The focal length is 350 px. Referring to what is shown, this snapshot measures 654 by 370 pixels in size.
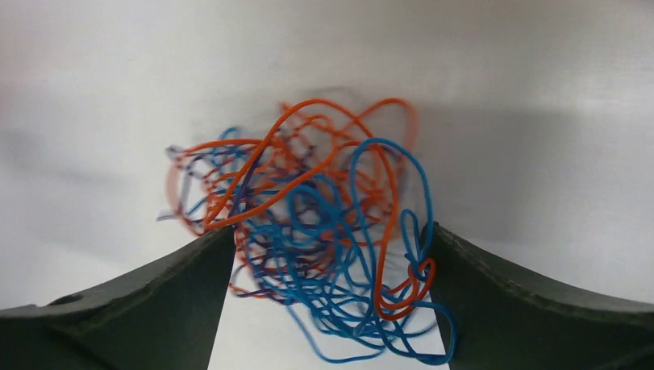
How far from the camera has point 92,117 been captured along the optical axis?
0.232m

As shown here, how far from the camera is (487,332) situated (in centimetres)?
8.7

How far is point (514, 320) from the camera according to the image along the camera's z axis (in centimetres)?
7.4

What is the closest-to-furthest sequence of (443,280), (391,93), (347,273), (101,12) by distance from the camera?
(443,280) < (391,93) < (347,273) < (101,12)

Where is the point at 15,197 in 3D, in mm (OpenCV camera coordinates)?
(-280, 12, 312)

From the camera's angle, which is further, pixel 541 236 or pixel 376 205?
pixel 376 205

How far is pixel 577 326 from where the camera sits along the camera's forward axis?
55 mm

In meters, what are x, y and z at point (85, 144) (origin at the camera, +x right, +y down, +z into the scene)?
(-0.169, -0.028, 0.243)

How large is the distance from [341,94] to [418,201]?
5.7 cm

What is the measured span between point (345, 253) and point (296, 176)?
0.142ft

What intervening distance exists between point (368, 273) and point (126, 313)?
0.370ft

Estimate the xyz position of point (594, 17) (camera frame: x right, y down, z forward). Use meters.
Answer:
(0.085, -0.053, 0.109)

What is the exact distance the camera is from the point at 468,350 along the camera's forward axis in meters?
0.099

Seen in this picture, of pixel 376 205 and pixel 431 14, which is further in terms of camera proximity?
pixel 376 205

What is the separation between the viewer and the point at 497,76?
0.125 meters

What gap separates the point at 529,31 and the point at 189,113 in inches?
6.48

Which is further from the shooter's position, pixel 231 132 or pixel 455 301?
pixel 231 132

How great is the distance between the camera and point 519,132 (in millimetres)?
127

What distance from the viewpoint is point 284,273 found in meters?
0.177

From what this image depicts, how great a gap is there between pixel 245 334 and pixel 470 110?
7.55 inches

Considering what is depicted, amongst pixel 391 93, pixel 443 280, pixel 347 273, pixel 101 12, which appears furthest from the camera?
pixel 101 12

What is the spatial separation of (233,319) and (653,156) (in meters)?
0.227

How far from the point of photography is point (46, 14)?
222 mm
